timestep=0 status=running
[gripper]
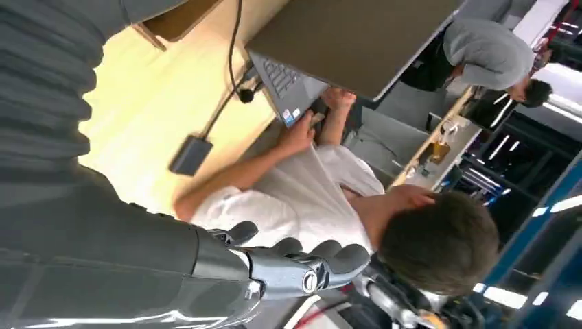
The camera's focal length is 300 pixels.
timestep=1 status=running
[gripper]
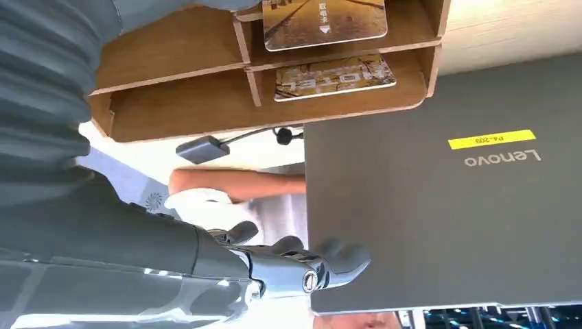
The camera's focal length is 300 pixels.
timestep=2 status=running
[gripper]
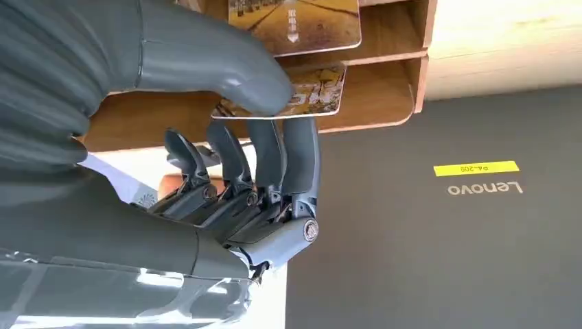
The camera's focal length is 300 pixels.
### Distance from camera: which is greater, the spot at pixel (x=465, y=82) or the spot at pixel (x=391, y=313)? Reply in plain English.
The spot at pixel (x=465, y=82) is more distant.

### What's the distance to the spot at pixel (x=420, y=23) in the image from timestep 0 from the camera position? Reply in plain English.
Close to 31.1cm.

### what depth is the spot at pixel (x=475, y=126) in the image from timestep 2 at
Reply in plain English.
About 30.3cm from the camera.

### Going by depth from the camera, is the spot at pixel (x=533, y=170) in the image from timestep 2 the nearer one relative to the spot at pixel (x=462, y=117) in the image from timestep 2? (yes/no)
Yes

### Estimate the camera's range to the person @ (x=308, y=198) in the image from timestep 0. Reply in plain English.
The person @ (x=308, y=198) in the image from timestep 0 sits about 62.1cm away.

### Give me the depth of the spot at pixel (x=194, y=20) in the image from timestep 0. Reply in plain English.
Approximately 22.4cm.

